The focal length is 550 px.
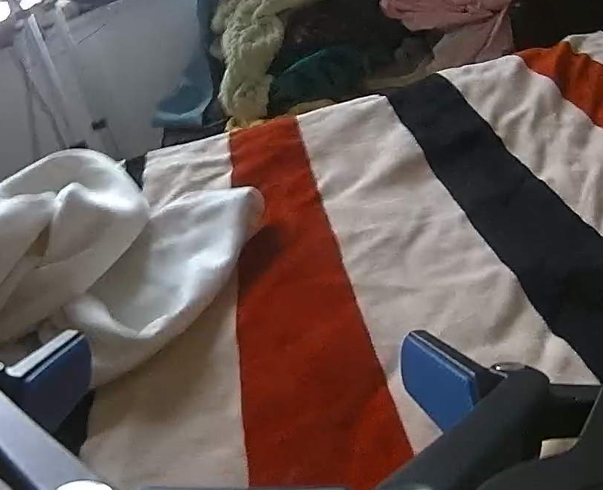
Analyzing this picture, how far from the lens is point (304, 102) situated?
128.2 centimetres

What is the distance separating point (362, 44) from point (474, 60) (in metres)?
0.28

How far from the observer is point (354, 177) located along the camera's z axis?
559 millimetres

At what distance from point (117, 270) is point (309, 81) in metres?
0.91

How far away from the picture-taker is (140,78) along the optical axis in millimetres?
1669

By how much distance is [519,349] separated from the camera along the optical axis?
12.50 inches

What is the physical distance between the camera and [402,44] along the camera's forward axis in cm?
128.9

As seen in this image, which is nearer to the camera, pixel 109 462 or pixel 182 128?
pixel 109 462

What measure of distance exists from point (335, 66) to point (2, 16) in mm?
1243

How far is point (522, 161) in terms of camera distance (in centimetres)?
51.6

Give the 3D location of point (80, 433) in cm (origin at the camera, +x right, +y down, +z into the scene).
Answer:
(-14.9, 13.3, 34.4)

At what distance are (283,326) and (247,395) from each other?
0.07m

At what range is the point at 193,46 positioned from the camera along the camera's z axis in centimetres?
164.7

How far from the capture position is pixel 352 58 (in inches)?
49.82

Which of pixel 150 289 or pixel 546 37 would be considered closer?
pixel 150 289

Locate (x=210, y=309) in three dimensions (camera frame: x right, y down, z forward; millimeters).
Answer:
(-71, 51, 428)

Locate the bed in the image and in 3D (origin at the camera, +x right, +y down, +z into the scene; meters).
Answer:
(571,223), at (0.222, -0.015, 0.414)
